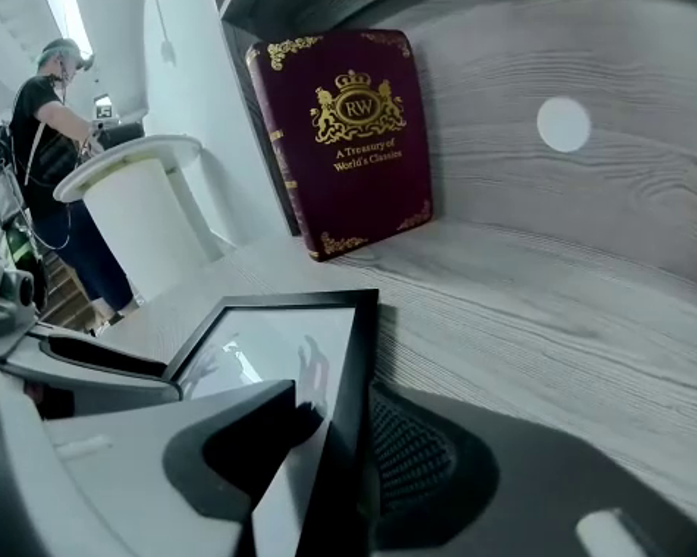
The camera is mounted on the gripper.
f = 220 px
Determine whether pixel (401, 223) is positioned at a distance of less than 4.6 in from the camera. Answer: no
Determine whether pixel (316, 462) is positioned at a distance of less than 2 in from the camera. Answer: no
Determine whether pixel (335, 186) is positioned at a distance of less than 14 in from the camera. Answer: yes
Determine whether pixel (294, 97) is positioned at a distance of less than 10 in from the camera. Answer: yes
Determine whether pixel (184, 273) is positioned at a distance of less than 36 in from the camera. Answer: yes
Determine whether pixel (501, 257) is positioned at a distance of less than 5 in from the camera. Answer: no
